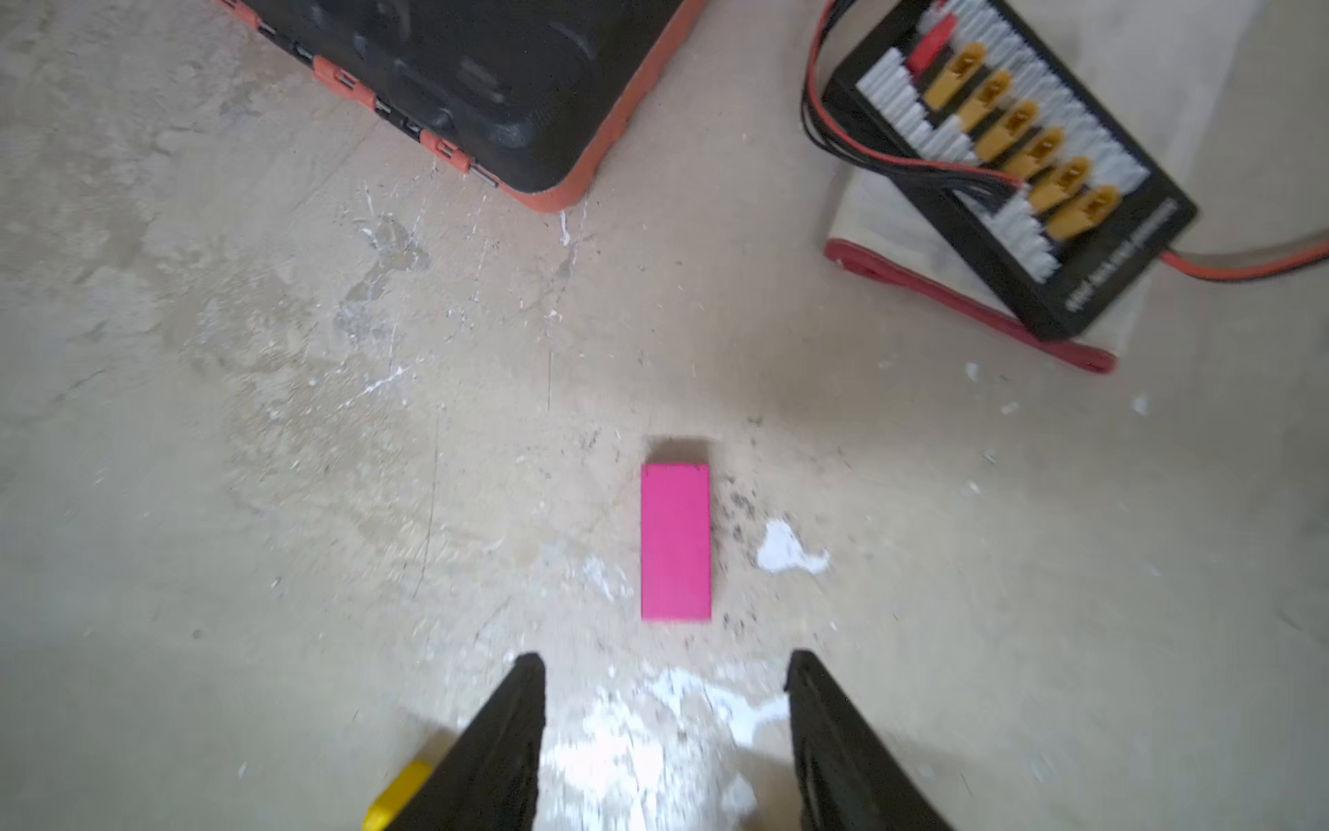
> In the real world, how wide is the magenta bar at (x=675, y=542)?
0.029 metres
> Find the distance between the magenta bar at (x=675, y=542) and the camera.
0.191 metres
